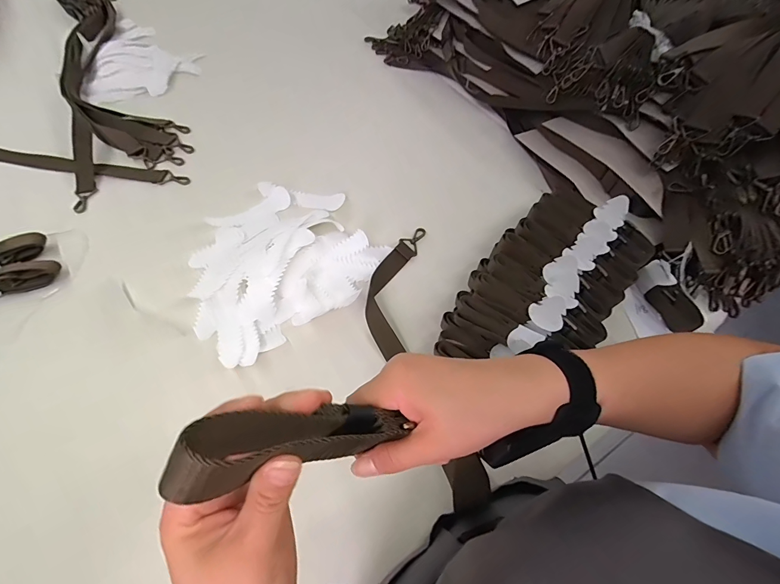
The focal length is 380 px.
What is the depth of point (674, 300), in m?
0.60
